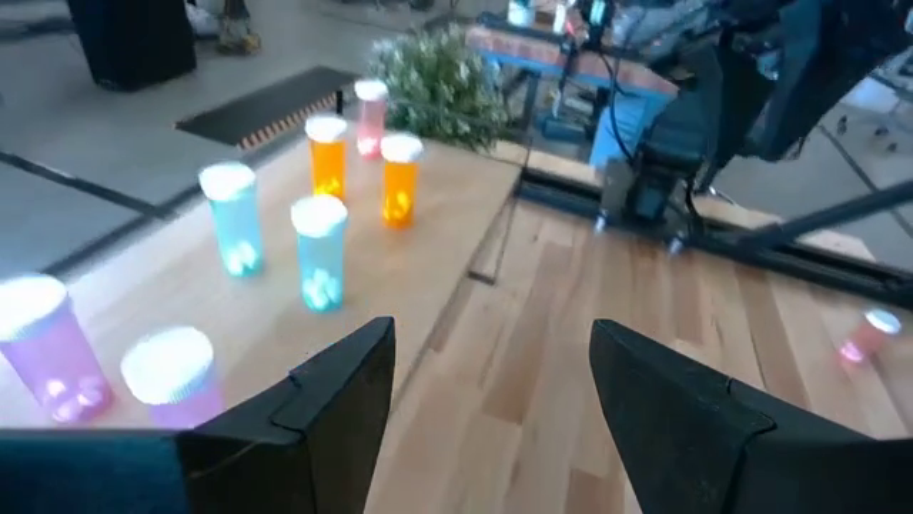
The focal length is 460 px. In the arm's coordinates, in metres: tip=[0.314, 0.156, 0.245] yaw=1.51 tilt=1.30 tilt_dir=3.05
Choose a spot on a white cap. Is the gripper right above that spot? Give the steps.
White cap: at (166, 364)
Where the gripper would land: below the picture
Offset right in the picture ≈ -0.103 m
Offset up in the picture ≈ 0.026 m
Picture right, in the arm's axes = (cos(yaw), sin(yaw)) = (cos(1.51), sin(1.51)) = (0.061, 0.998)
Picture up, in the arm's axes = (-sin(yaw), cos(yaw)) = (-0.998, 0.061)
Move = offset right × picture right + offset up × picture up = -0.103 × (0.061, 0.998) + 0.026 × (-0.998, 0.061) = (-0.032, -0.101) m
Target = tip + move = (0.314, 0.156) + (-0.032, -0.101) = (0.282, 0.055) m
Length of the move = √((-0.032)² + (-0.101)²) = 0.106 m
Lined up (within 0.02 m)? 0.106 ≥ 0.02, so no
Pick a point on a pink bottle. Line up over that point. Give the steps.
Pink bottle: at (373, 93)
Where the gripper would land: below the picture
Offset right in the picture ≈ -0.080 m
Offset up in the picture ≈ 0.323 m
Picture right, in the arm's axes = (cos(yaw), sin(yaw)) = (cos(1.51), sin(1.51)) = (0.061, 0.998)
Picture up, in the arm's axes = (-sin(yaw), cos(yaw)) = (-0.998, 0.061)
Move = offset right × picture right + offset up × picture up = -0.080 × (0.061, 0.998) + 0.323 × (-0.998, 0.061) = (-0.327, -0.060) m
Target = tip + move = (0.314, 0.156) + (-0.327, -0.060) = (-0.013, 0.096) m
Length of the move = √((-0.327)² + (-0.060)²) = 0.332 m
Already lined up (within 0.02 m)? 0.332 ≥ 0.02, so no
